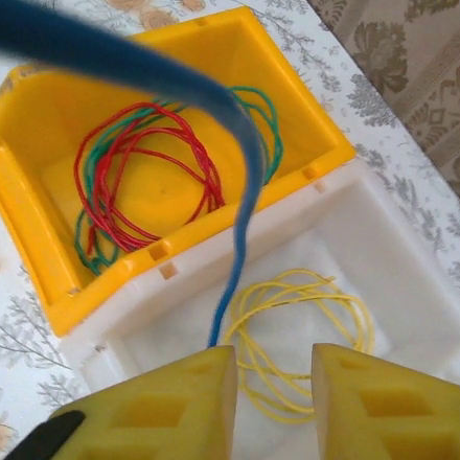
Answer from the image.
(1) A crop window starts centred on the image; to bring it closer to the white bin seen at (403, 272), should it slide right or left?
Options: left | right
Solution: right
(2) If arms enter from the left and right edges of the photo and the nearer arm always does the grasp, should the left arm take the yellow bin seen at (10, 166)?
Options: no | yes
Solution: yes
